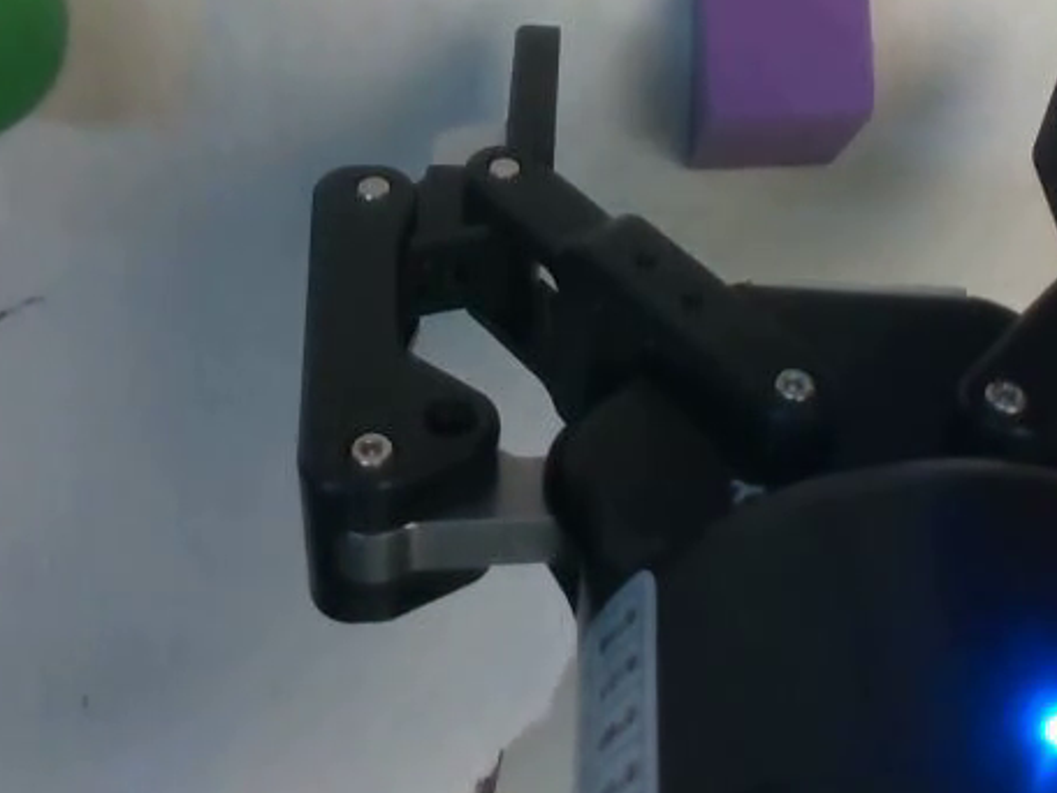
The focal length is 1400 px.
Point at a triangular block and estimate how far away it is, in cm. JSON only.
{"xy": [777, 22], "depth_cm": 23.6}
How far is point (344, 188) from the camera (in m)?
0.179
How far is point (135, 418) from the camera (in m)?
0.308
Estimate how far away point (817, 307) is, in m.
0.153
